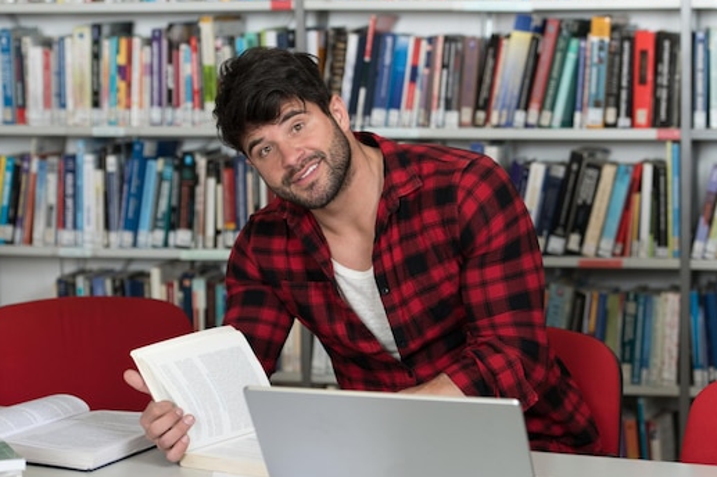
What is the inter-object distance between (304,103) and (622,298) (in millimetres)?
1656

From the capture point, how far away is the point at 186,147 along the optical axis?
4.03m

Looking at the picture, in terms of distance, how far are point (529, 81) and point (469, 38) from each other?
198 mm

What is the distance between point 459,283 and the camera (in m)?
2.23

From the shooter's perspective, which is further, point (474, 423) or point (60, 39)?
point (60, 39)

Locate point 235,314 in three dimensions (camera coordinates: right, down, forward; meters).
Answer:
(-0.21, 0.13, 2.32)

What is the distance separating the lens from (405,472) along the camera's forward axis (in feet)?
5.13

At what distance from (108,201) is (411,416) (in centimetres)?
250

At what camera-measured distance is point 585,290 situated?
361 centimetres

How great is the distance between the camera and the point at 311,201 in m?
2.18

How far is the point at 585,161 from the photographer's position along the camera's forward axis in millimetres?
3519

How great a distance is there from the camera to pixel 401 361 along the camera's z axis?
7.48 ft

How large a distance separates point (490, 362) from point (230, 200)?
5.98ft

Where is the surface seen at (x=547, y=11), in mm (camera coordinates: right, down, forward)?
(516, -621, 3694)

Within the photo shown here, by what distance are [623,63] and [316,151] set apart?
4.98ft

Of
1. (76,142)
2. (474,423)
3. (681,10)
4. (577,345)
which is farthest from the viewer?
(76,142)

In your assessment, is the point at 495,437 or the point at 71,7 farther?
the point at 71,7

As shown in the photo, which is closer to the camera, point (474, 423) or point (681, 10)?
point (474, 423)

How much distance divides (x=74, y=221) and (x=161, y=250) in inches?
11.5

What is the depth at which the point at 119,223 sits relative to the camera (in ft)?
12.6

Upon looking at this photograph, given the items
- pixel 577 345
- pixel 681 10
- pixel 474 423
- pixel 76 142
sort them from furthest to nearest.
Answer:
1. pixel 76 142
2. pixel 681 10
3. pixel 577 345
4. pixel 474 423

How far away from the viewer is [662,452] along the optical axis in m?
3.67

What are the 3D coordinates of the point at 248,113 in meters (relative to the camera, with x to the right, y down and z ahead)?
(-0.17, -0.20, 2.12)
